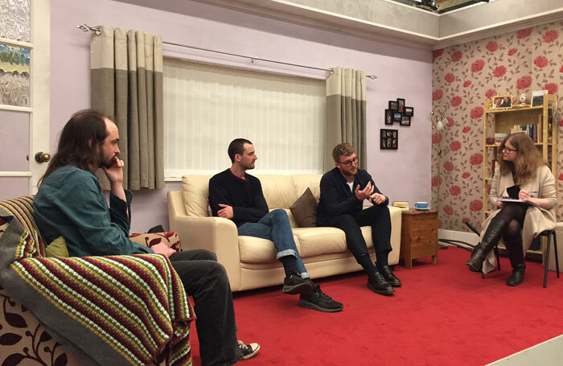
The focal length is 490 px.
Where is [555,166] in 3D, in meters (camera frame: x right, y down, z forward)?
(2.67, -0.16, 4.74)

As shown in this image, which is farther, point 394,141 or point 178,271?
point 394,141

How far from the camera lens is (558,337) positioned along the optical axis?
7.92ft

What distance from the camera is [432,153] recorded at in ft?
20.0

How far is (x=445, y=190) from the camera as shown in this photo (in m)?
5.96

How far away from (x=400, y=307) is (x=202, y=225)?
4.62ft

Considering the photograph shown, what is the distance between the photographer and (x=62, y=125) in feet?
11.9

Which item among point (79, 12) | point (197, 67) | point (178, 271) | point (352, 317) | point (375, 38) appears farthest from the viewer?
point (375, 38)

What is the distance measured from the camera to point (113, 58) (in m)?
3.69

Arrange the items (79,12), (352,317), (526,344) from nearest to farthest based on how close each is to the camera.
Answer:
(526,344)
(352,317)
(79,12)

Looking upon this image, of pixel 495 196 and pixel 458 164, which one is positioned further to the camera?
pixel 458 164

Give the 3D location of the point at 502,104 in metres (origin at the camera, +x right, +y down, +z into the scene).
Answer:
(2.29, -0.82, 5.03)

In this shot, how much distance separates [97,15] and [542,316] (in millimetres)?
3726

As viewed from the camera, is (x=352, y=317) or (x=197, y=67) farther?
(x=197, y=67)

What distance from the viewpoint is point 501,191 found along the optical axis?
413 cm

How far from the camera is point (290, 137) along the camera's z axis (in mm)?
4930

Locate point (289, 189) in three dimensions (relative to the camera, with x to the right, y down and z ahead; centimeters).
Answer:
(7, 6, 430)

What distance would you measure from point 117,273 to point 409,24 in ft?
16.2

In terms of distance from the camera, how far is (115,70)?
371 centimetres

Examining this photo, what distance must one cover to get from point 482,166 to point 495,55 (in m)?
1.23

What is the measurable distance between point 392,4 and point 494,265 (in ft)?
9.94

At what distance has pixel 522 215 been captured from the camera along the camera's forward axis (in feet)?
12.4

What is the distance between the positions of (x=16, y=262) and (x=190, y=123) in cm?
296
